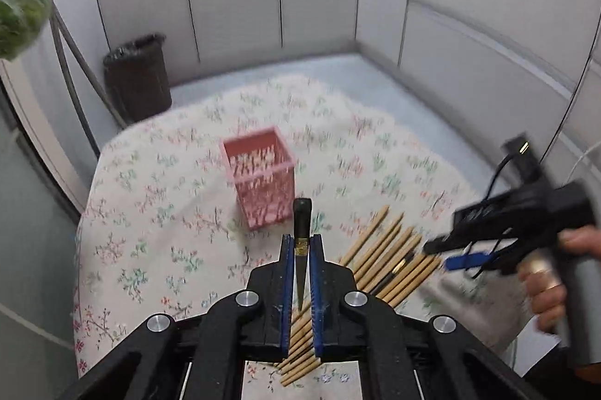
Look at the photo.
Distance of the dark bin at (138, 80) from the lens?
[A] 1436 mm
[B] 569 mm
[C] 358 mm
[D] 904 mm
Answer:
[D]
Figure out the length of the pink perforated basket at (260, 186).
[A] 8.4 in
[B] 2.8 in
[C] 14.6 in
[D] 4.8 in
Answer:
[D]
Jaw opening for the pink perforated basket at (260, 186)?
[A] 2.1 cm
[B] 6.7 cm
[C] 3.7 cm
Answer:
[B]
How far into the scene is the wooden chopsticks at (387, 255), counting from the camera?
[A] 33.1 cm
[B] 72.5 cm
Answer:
[A]
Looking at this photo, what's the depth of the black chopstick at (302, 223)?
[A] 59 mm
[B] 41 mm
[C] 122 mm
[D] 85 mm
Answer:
[C]
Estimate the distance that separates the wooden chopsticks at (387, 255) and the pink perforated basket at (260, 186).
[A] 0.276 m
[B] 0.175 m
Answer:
[B]
